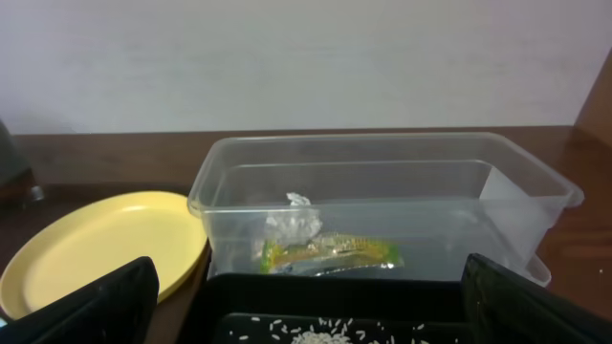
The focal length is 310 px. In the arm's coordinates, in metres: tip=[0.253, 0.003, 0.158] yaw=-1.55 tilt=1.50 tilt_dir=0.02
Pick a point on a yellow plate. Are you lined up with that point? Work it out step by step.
Yellow plate: at (135, 225)
Where the gripper would land if lowered straight down: below the image
Offset right in the image ≈ -0.207 m
Offset up in the image ≈ 0.224 m
Image right, in the arm's axes = (cos(yaw), sin(yaw)) = (cos(-1.55), sin(-1.55)) = (0.021, -1.000)
Image up, in the arm's axes = (-sin(yaw), cos(yaw)) = (1.000, 0.021)
Move = offset right × image right + offset up × image up = -0.207 × (0.021, -1.000) + 0.224 × (1.000, 0.021) = (0.220, 0.212) m
New position = tip + move = (0.253, 0.003) + (0.220, 0.212) = (0.473, 0.215) m
Distance to move = √(0.220² + 0.212²) = 0.306 m
Lined up (within 0.02 m)? 0.306 ≥ 0.02, so no
